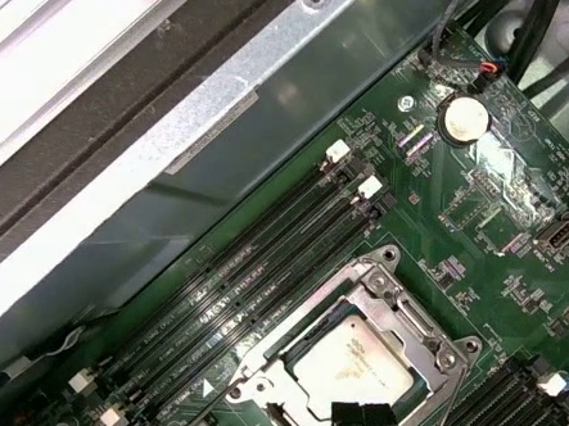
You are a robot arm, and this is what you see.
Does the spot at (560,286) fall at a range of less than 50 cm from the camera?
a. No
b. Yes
b
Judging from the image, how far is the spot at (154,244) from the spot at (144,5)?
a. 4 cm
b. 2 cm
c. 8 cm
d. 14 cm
d
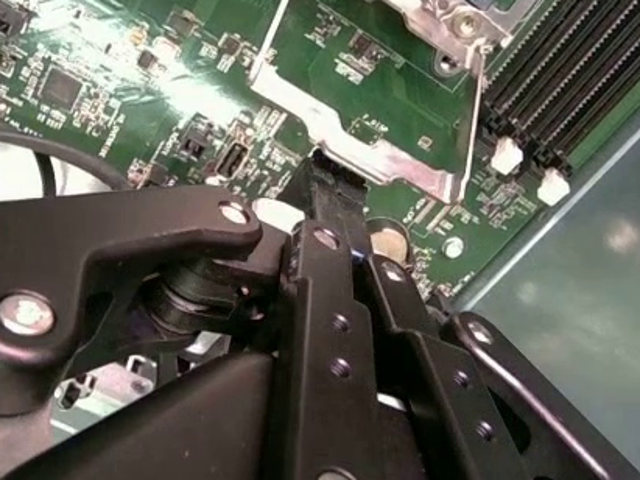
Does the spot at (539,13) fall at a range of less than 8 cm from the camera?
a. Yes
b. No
b
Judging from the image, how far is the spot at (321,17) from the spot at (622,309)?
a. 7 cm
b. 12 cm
b
